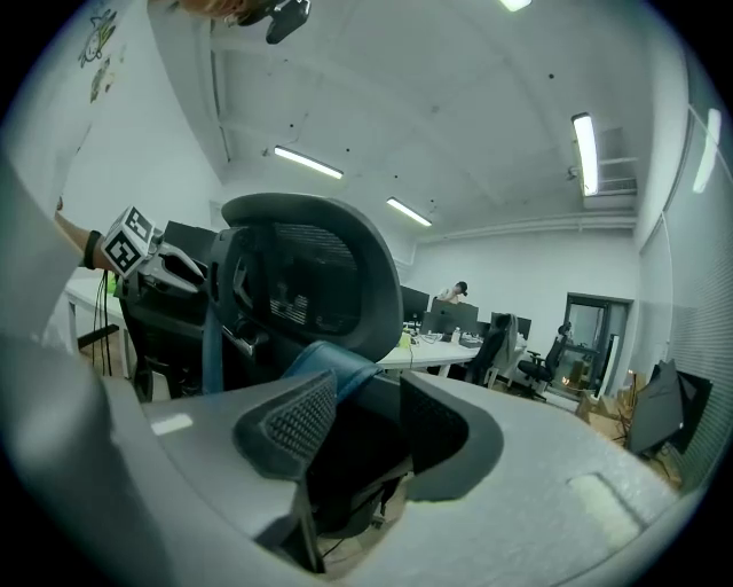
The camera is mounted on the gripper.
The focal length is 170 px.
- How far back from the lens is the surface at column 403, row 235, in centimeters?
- Approx. 448.0 cm
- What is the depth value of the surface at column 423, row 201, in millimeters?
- Approx. 3413 mm
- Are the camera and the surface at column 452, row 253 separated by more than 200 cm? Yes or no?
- Yes
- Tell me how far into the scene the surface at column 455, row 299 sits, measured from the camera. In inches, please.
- Approx. 114.0 in
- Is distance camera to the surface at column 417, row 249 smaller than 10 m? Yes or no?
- Yes
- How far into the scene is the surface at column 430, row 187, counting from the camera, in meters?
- Approx. 2.942 m
